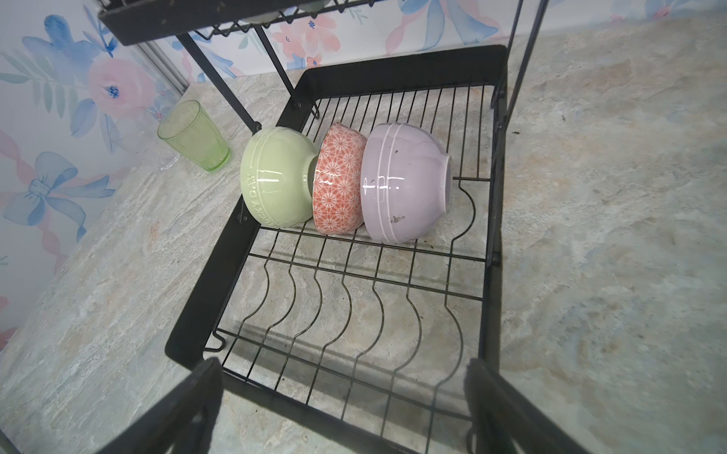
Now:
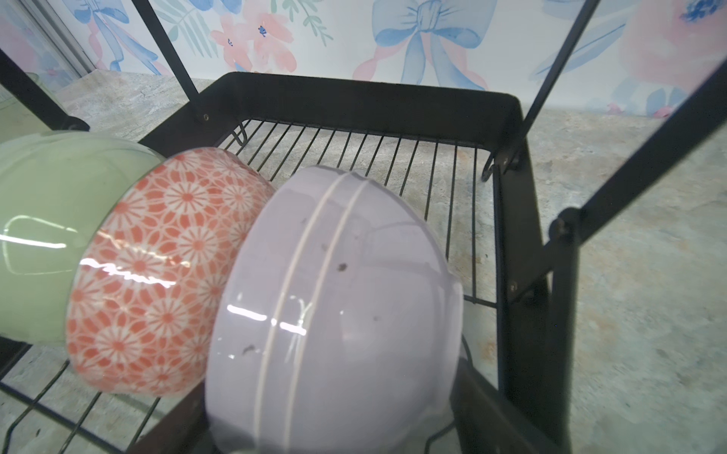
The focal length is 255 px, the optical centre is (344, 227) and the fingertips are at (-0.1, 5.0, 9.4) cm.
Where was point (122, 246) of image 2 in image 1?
[326, 164]
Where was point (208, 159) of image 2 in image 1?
[339, 127]
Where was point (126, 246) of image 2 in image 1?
[327, 164]
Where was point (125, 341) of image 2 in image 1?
[331, 198]
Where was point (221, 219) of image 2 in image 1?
[354, 150]
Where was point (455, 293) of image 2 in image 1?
[443, 164]
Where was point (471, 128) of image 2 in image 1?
[477, 72]
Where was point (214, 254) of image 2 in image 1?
[355, 163]
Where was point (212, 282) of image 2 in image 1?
[356, 174]
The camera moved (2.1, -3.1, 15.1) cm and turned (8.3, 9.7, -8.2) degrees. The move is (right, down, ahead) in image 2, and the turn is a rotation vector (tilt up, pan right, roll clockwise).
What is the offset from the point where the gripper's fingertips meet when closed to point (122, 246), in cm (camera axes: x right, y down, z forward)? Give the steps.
Match in image 1: (326, 164)
Lens distortion: small
With the camera's turn undone = (326, 164) rotated by (-8.3, -9.7, 8.2) degrees = (289, 196)
Disparity in x = 289 - 122 = 167 px
Pixels from centre = 289 - 344 = -55 px
Depth = (focal length * move right - pixels from centre * move ahead) / disparity = (255 * 2.1 - (-55) * 15.1) / 167 = (535.5 - (-830.5)) / 167 = 1366 / 167 = 8.2 cm
Right of the camera = (x - centre x) * depth / focal length = (122 - 344) * 8.2 / 255 = -7.1 cm
Down from the camera = (y - centre y) * depth / focal length = (246 - 227) * 8.2 / 255 = 0.6 cm
Offset = (right, down, depth) - fingertips = (-7.1, 0.6, 8.2) - (-0.1, 5.0, 9.4) = (-7.0, -4.4, -1.2) cm
Between the fingers? no
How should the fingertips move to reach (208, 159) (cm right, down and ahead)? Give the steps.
Match in image 1: (339, 127)
Lens distortion: small
With the camera's turn undone = (339, 127) rotated by (-8.3, -9.7, 8.2) degrees = (308, 164)
Disparity in x = 308 - 208 = 100 px
Pixels from centre = 308 - 344 = -36 px
Depth = (focal length * move right - pixels from centre * move ahead) / disparity = (255 * 2.1 - (-36) * 15.1) / 100 = (535.5 - (-543.6)) / 100 = 1079.1 / 100 = 10.8 cm
Right of the camera ~ -5.7 cm
Down from the camera ~ -2.7 cm
Offset = (right, down, depth) - fingertips = (-5.7, -2.7, 10.8) - (-0.1, 5.0, 9.4) = (-5.6, -7.7, 1.4) cm
Between the fingers? no
